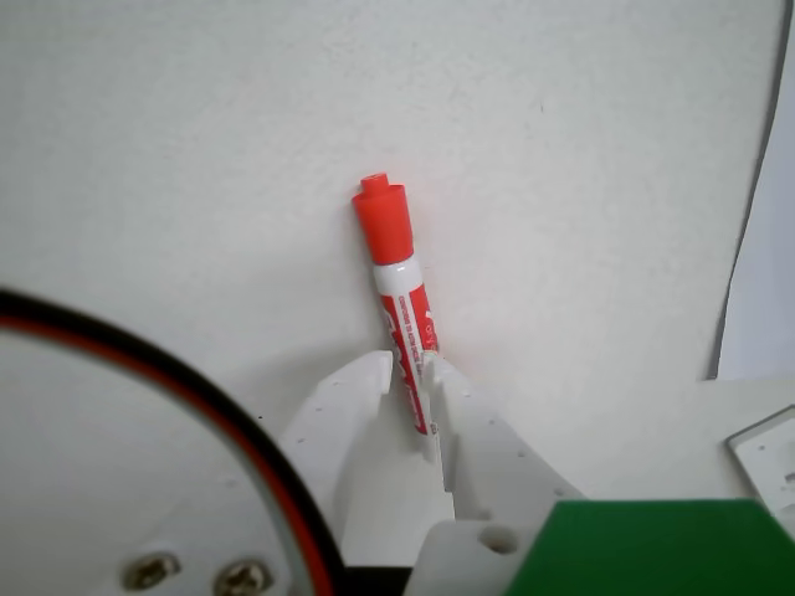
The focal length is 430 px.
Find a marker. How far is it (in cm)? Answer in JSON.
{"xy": [381, 210], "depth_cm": 12.8}
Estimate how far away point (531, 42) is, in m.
0.13
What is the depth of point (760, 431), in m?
0.19
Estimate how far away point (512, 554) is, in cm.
6.5
